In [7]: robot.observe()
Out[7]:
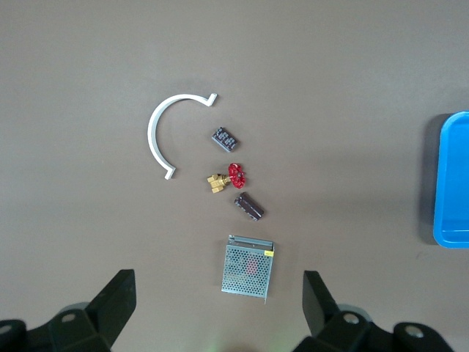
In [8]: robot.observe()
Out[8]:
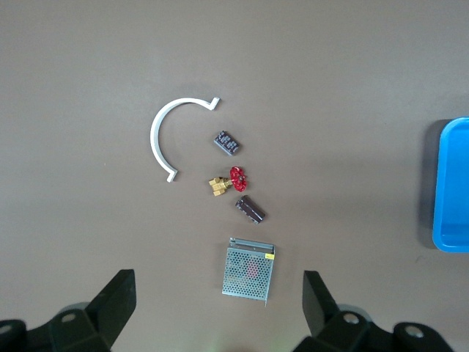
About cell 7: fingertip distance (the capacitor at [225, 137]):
42.2 cm.
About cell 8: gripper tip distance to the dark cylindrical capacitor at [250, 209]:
42.7 cm.
